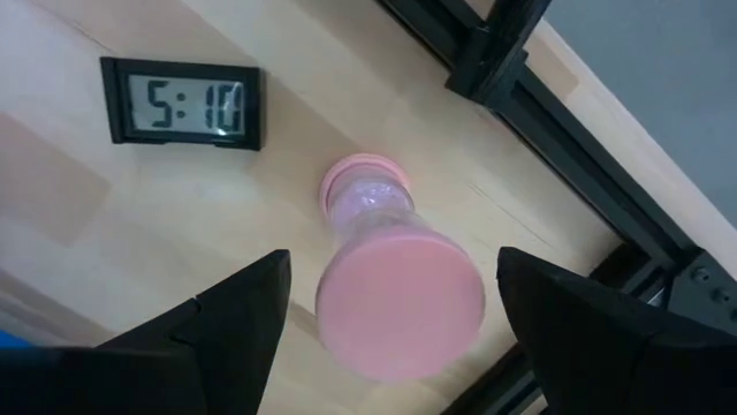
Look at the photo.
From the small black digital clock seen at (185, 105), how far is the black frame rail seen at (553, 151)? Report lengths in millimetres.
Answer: Just about 166 mm.
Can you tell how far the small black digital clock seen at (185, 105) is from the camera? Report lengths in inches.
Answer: It's about 6.2 in away.
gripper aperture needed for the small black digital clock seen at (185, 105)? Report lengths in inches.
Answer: My estimate is 1.3 in.
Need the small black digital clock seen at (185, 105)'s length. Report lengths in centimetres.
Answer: Around 6.4 cm long.
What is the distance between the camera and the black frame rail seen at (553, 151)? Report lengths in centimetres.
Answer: Around 17.5 cm.
